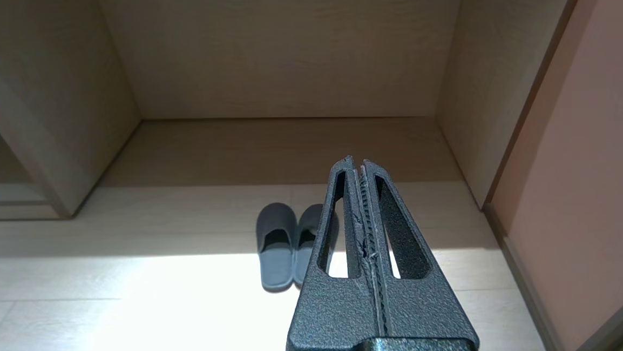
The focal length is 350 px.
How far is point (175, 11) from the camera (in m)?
1.121
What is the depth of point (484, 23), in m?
0.963
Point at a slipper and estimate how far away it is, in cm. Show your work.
Location: (276, 224)
Edges: (257, 247), (291, 247)
Size in the image = 291 - 257 = 34 px
True size: about 8.5 cm
Depth = focal length * true size / size in the image = 350 * 8.5 / 34 = 87.5 cm
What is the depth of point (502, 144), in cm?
87.9
